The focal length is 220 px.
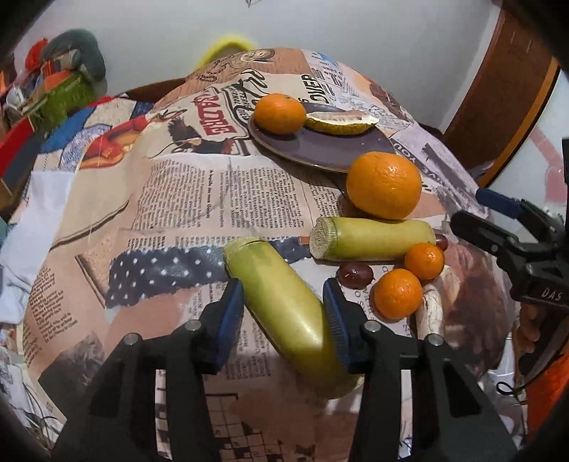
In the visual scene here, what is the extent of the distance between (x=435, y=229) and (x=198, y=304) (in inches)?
9.47

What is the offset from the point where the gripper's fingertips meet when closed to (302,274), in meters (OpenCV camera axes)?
(0.012, -0.002, 0.025)

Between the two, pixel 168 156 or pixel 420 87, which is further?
pixel 420 87

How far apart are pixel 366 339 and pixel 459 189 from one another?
1.227ft

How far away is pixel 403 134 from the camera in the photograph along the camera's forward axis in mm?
323

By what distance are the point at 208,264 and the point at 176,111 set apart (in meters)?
0.292

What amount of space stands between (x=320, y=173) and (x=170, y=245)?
6.48 inches

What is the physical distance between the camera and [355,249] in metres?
0.154

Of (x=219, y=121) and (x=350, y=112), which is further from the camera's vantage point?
(x=350, y=112)

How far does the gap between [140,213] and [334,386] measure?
0.184 metres

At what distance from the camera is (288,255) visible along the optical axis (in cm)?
16.3

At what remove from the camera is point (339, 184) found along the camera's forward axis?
0.730ft

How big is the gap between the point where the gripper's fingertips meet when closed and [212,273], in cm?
5.0

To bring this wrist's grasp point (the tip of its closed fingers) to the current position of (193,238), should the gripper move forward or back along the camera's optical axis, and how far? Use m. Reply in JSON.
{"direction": "forward", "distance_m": 0.020}

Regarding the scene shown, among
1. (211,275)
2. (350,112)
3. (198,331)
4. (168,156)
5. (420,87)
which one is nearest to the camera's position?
(198,331)

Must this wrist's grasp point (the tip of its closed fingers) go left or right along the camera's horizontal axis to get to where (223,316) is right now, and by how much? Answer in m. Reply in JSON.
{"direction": "left", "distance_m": 0.026}

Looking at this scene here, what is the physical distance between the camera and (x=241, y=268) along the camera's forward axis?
12.5 centimetres

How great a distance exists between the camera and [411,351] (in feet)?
0.200

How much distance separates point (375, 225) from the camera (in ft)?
0.526

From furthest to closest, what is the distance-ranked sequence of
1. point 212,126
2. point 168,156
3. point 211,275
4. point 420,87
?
1. point 420,87
2. point 212,126
3. point 168,156
4. point 211,275

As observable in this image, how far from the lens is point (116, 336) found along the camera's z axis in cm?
10.5

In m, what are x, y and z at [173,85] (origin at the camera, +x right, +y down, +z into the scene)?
(-0.425, -0.548, 0.619)

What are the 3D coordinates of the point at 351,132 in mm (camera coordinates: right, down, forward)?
(93, -135, 274)

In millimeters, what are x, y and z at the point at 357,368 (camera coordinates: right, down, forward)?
(26, 49, 63)

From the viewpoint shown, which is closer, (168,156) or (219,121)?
(168,156)

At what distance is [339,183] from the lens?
22.4cm

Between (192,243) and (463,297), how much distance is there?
24.7 centimetres
